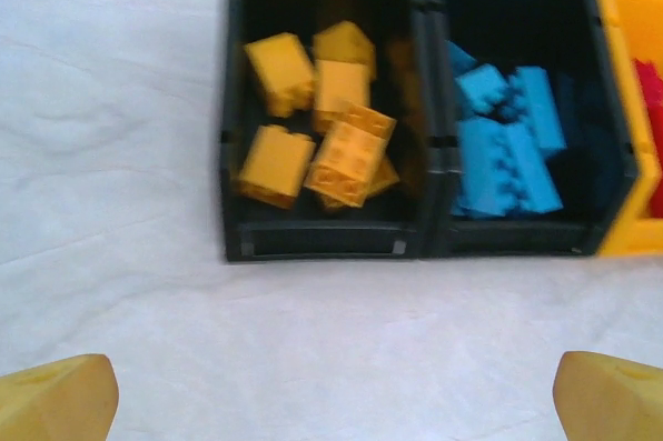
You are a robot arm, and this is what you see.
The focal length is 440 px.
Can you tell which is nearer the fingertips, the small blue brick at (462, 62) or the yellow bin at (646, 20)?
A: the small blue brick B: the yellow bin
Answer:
A
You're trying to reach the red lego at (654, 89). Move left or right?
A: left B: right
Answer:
B
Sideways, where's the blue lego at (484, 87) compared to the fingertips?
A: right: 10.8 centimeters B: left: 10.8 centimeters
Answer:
A
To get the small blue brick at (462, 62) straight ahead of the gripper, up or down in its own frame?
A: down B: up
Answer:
B
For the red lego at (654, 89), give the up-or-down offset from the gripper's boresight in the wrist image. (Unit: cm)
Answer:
Up: 1.1 centimeters.
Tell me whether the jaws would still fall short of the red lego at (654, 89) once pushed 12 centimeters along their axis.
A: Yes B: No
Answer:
A
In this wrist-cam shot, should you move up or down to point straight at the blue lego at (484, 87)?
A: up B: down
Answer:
A
